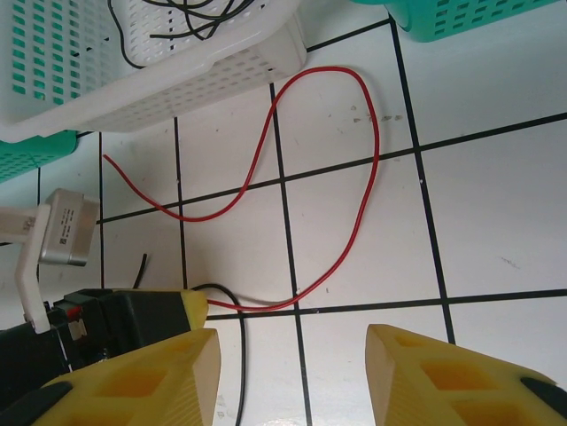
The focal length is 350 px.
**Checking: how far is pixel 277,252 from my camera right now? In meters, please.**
0.267

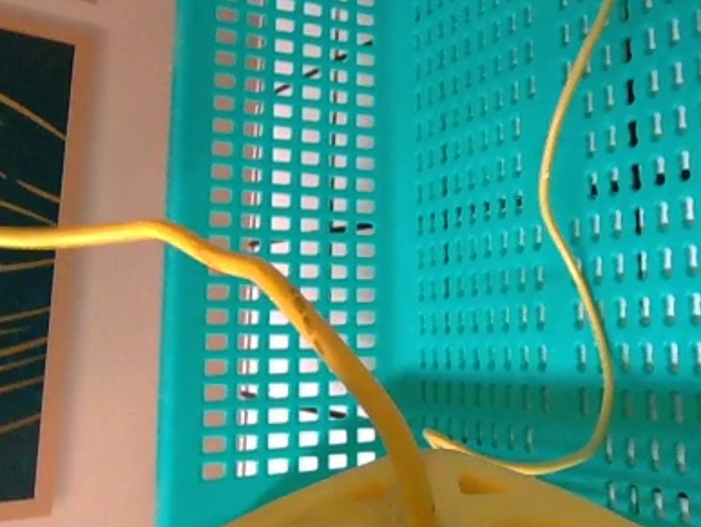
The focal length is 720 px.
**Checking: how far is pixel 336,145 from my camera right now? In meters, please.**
0.340

